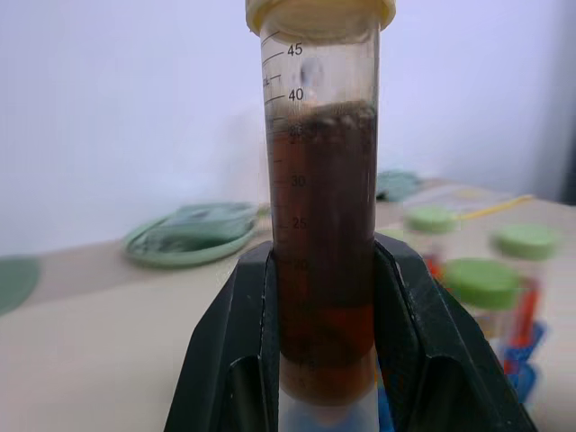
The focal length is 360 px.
**What's the distance to the spot at <480, 314> from the camera position, in millimetres?**
168 millimeters

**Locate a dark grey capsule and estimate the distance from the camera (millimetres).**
No dark grey capsule visible

**In this picture, how far from the camera is the spot at <274, 289>, in millimetres?**
80 millimeters

**What's the depth to the test tube located at <323, 226>, in millimetres?**
78 millimeters

